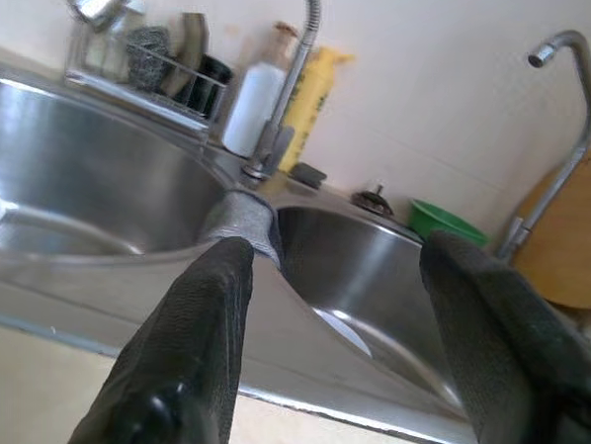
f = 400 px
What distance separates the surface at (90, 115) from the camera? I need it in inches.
Approx. 19.4 in.

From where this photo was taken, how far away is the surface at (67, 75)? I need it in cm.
Approx. 50.7 cm.

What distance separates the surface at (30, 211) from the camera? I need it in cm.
Approx. 48.9 cm.

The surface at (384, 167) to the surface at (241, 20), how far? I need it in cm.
Approx. 31.7 cm.

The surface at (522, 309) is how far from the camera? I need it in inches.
Approx. 2.5 in.

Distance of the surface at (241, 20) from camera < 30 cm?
Nope.

